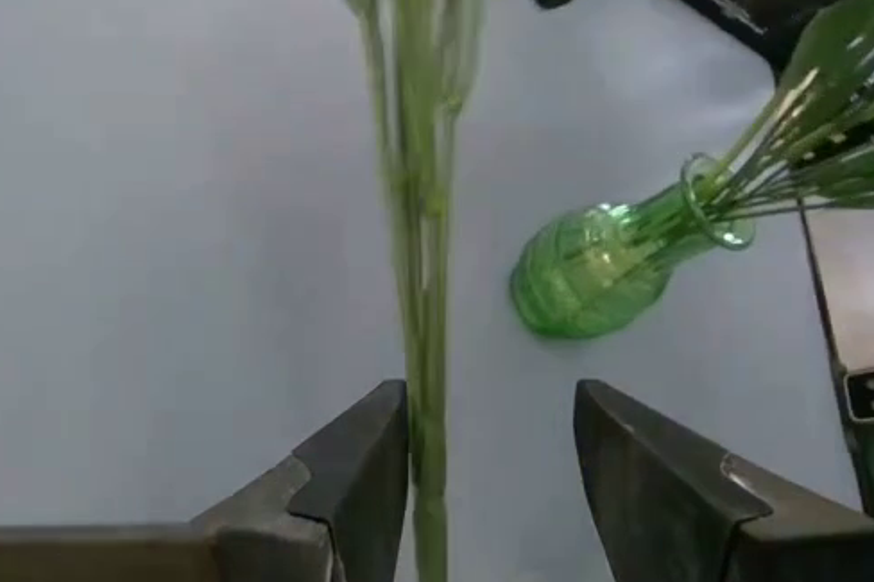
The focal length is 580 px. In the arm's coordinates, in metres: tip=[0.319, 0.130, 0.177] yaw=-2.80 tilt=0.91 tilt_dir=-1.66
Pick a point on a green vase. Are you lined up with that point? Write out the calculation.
Green vase: pixel (599, 260)
Spot straight below the gripper: (274, 507)
Error right in the image ≈ 0.137 m
Error up in the image ≈ 0.122 m
Image right, in the arm's axes = (cos(yaw), sin(yaw)) = (cos(-2.80), sin(-2.80)) = (-0.942, -0.335)
Image up, in the arm's axes = (-sin(yaw), cos(yaw)) = (0.335, -0.942)
Move = error right × image right + error up × image up = 0.137 × (-0.942, -0.335) + 0.122 × (0.335, -0.942) = (-0.088, -0.161) m
Target = tip + move = (0.319, 0.130) + (-0.088, -0.161) = (0.231, -0.031) m
Length of the move = √((-0.088)² + (-0.161)²) = 0.183 m
Lined up (within 0.02 m)? 0.183 ≥ 0.02, so no
